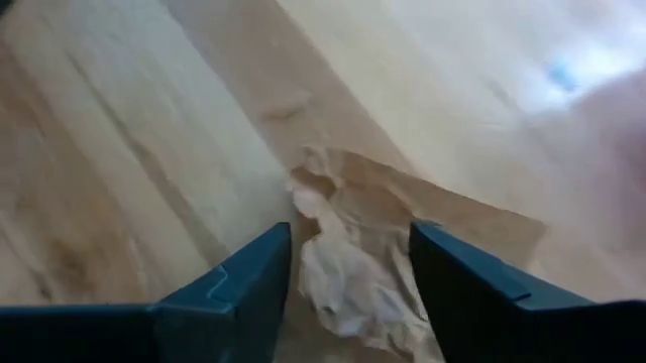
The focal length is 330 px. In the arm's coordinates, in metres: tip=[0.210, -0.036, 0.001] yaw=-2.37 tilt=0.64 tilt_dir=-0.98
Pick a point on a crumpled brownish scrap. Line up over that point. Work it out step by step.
Crumpled brownish scrap: pixel (348, 272)
Where the gripper would land: (344, 241)
Offset right in the image ≈ 0.002 m
Offset up in the image ≈ -0.011 m
Image right, in the arm's axes = (cos(yaw), sin(yaw)) = (cos(-2.37), sin(-2.37)) = (-0.717, -0.697)
Image up, in the arm's axes = (-sin(yaw), cos(yaw)) = (0.697, -0.717)
Move = offset right * image right + offset up * image up = 0.002 * (-0.717, -0.697) + (-0.011) * (0.697, -0.717) = (-0.009, 0.006) m
New position = tip + move = (0.210, -0.036) + (-0.009, 0.006) = (0.201, -0.030) m
Length of the move = sqrt((-0.009)^2 + 0.006^2) = 0.011 m
Lined up to begin with (within 0.02 m)? 0.011 < 0.02, so yes
